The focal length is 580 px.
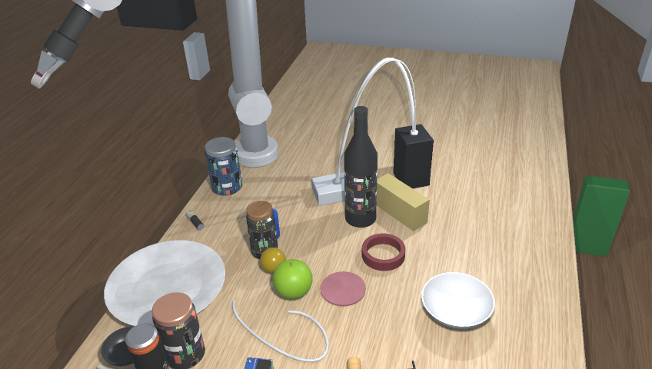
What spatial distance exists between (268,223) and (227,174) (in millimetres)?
271

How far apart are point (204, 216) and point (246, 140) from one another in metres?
0.260

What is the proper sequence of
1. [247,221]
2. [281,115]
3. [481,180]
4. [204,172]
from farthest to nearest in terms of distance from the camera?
1. [204,172]
2. [281,115]
3. [481,180]
4. [247,221]

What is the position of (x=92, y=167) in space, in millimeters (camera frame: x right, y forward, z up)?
(-1107, 2747, 78)

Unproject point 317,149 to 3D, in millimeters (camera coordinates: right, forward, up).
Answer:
(-25, 1669, 101)

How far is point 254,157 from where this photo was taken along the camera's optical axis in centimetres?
158.6

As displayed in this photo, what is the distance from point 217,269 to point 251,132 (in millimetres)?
445

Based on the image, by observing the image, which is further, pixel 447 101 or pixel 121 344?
pixel 447 101

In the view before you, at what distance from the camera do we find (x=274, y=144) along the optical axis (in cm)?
163.5

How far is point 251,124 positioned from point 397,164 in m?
0.398

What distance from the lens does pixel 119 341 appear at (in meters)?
1.128

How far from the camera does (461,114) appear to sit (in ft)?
5.900

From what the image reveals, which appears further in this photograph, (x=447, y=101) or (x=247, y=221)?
(x=447, y=101)

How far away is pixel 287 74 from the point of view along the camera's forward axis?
207.0cm

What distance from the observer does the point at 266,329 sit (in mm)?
1151

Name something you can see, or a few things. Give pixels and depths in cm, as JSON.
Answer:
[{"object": "battery", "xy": [194, 220], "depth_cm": 140.4}, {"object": "jar", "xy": [261, 227], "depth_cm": 124.7}, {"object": "block", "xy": [402, 202], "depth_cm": 135.9}]

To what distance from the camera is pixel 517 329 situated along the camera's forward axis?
1.130 m

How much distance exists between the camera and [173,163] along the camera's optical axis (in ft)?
9.039
